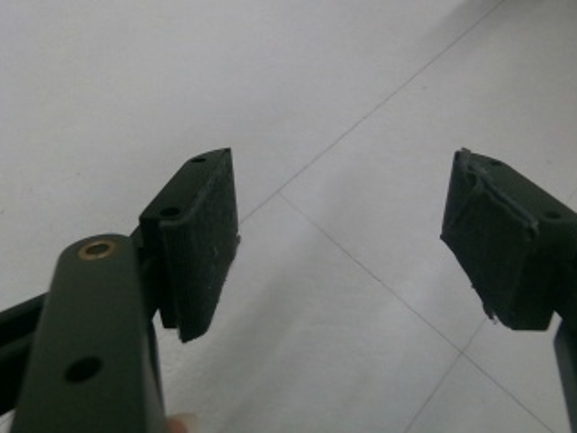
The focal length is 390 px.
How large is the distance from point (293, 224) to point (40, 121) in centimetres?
12.3

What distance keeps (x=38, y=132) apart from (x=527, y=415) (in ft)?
0.73

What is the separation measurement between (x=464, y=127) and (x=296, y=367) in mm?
132

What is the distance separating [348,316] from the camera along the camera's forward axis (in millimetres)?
140

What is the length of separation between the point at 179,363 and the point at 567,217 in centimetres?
11.9

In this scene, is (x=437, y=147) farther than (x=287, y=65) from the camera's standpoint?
No

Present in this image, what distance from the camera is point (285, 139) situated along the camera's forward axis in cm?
17.6

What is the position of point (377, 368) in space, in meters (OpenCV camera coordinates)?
(0.031, 0.052, 0.131)

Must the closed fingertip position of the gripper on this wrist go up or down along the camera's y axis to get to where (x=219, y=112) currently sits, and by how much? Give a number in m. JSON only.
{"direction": "up", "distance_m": 0.043}

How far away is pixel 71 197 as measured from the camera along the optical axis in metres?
0.16

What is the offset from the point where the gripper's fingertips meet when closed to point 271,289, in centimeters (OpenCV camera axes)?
(-1.8, 3.1, 3.7)

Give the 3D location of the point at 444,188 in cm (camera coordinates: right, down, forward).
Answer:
(6.7, -1.2, 16.4)

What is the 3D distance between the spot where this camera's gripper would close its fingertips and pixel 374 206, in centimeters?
5.8

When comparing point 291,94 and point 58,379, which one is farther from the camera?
point 291,94

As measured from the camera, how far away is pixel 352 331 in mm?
137

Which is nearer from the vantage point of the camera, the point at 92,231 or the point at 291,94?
the point at 92,231

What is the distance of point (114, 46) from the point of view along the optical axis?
0.20 meters

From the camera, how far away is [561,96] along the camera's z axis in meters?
0.19

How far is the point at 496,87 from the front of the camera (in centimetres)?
19.2

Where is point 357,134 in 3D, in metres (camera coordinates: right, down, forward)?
(0.032, -0.038, 0.178)

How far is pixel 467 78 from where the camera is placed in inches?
7.66

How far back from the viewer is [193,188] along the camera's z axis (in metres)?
0.09

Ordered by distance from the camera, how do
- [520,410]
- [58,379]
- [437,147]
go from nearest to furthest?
[58,379]
[520,410]
[437,147]

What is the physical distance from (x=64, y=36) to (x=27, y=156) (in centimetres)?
7.5

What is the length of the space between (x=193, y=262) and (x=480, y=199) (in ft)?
0.22

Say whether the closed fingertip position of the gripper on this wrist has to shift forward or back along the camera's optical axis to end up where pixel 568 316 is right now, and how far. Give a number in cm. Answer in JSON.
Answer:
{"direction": "back", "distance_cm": 3.8}

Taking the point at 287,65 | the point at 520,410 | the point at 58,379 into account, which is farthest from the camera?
the point at 287,65
